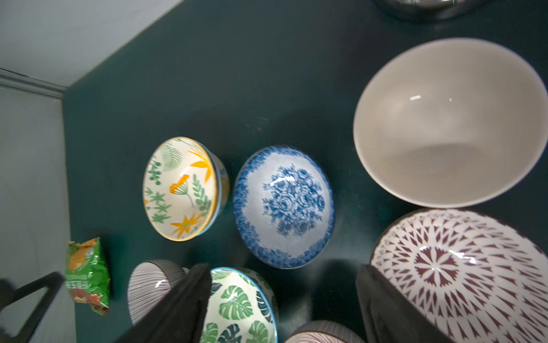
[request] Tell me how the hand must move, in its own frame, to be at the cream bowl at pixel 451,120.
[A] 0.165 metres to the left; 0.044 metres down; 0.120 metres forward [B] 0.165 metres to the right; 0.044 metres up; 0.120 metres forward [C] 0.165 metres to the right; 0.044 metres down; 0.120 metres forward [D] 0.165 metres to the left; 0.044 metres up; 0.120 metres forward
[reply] B
